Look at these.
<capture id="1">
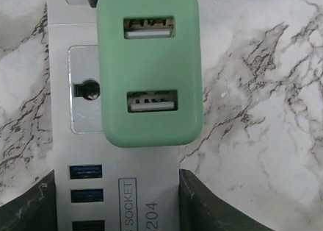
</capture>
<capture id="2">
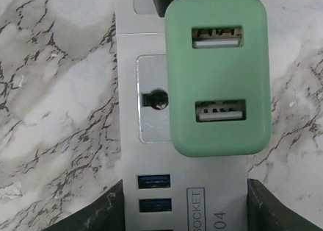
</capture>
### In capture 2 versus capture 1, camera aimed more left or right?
left

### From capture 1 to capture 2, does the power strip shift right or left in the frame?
right

